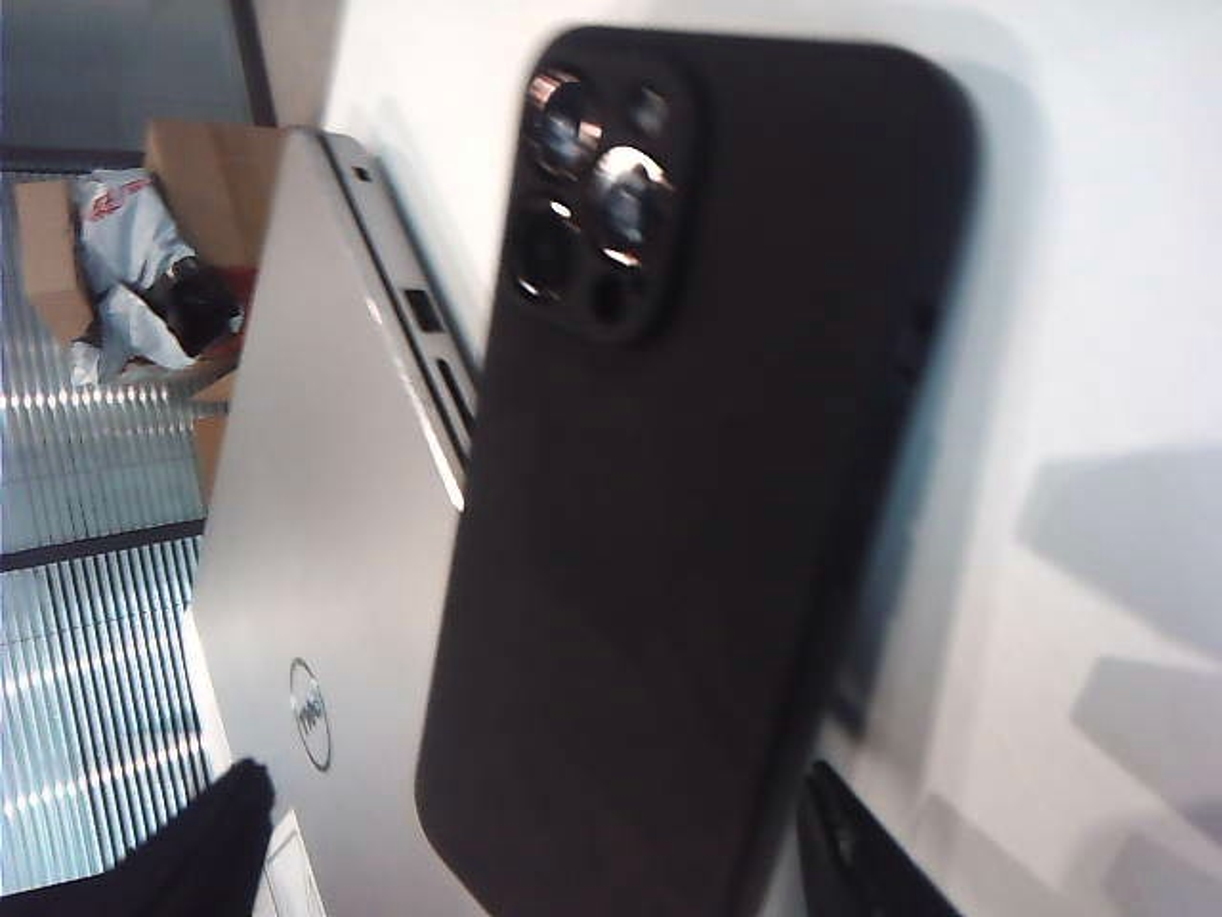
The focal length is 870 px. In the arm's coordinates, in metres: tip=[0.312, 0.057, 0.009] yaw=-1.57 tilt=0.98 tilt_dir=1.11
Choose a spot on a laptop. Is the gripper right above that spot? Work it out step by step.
Laptop: pixel (337, 497)
Spot straight below the gripper: (799, 699)
Gap right in the image ≈ -0.168 m
Gap up in the image ≈ -0.003 m
Image right, in the arm's axes = (cos(yaw), sin(yaw)) = (cos(-1.57), sin(-1.57)) = (0.001, -1.000)
Image up, in the arm's axes = (-sin(yaw), cos(yaw)) = (1.000, 0.001)
Move = gap right × image right + gap up × image up = -0.168 × (0.001, -1.000) + (-0.003) × (1.000, 0.001) = (-0.003, 0.168) m
Target = tip + move = (0.312, 0.057) + (-0.003, 0.168) = (0.309, 0.225) m
Distance to move = √((-0.003)² + 0.168²) = 0.168 m
Lined up (within 0.02 m)? 0.168 ≥ 0.02, so no
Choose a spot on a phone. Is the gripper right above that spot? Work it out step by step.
Phone: pixel (736, 209)
Spot straight below the gripper: (799, 699)
Gap right in the image ≈ -0.014 m
Gap up in the image ≈ 0.066 m
Image right, in the arm's axes = (cos(yaw), sin(yaw)) = (cos(-1.57), sin(-1.57)) = (0.001, -1.000)
Image up, in the arm's axes = (-sin(yaw), cos(yaw)) = (1.000, 0.001)
Move = gap right × image right + gap up × image up = -0.014 × (0.001, -1.000) + 0.066 × (1.000, 0.001) = (0.066, 0.014) m
Target = tip + move = (0.312, 0.057) + (0.066, 0.014) = (0.378, 0.071) m
Distance to move = √(0.066² + 0.014²) = 0.067 m
Lined up (within 0.02 m)? 0.067 ≥ 0.02, so no
